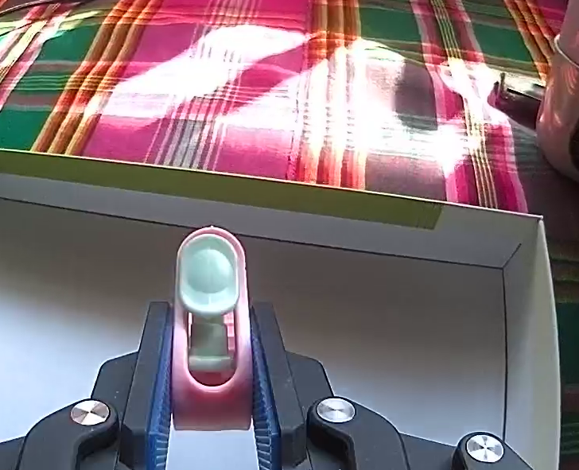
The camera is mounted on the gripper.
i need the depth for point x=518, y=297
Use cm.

16.7 cm.

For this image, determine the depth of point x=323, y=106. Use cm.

23.3 cm.

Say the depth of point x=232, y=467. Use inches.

5.7 in.

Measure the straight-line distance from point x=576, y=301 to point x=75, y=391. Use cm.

19.7 cm.

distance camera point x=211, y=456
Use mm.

146 mm.

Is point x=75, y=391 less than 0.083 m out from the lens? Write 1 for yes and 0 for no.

0

